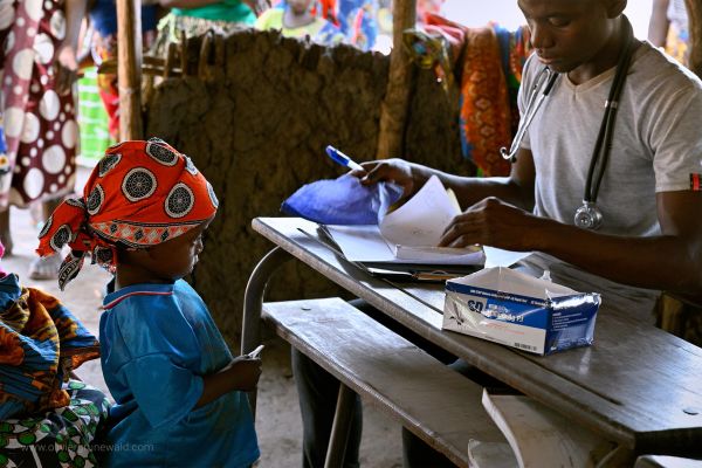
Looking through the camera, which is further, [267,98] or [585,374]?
[267,98]

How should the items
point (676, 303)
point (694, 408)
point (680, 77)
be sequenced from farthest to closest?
1. point (676, 303)
2. point (680, 77)
3. point (694, 408)

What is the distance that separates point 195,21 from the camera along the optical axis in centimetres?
455

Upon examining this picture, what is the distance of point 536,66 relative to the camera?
2436 millimetres

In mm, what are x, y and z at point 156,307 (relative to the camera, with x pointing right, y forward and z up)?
(-386, 1812, -145)

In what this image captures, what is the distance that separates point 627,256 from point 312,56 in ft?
7.06

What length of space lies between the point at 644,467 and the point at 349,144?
277cm

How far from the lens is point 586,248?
1810mm

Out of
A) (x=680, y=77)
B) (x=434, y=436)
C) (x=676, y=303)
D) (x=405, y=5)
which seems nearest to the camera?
(x=434, y=436)

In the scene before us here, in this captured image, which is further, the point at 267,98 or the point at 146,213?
the point at 267,98

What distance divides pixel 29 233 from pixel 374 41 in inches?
95.5

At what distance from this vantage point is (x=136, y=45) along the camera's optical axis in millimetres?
3717

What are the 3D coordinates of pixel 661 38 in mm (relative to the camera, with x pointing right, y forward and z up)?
(1408, 4145, 888)

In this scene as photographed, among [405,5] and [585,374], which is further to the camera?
[405,5]

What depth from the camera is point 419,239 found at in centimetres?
201

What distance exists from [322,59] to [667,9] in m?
1.63

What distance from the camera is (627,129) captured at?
6.84ft

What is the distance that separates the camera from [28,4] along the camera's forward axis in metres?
4.36

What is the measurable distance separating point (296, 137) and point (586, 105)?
1.77m

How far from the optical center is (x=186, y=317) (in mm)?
1886

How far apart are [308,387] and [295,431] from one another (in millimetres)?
744

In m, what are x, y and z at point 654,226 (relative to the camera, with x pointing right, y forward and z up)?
(0.72, 2.16, 0.02)

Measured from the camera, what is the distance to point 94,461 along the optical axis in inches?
71.1
